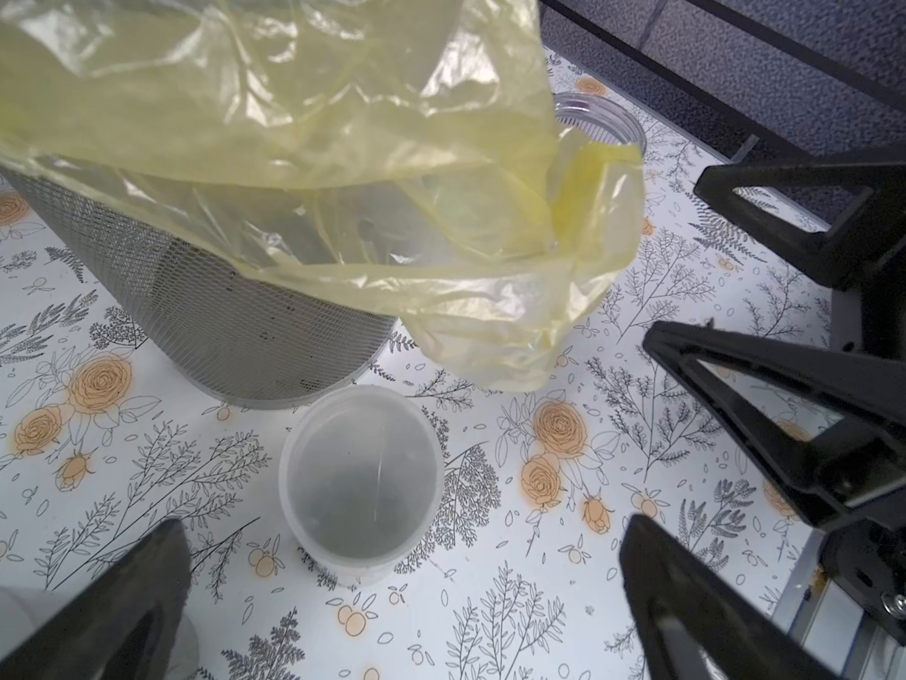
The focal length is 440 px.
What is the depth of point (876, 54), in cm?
44.4
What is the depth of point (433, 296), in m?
0.115
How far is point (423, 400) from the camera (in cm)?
32.1
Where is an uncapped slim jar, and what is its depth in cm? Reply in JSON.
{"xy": [361, 478], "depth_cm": 17.3}
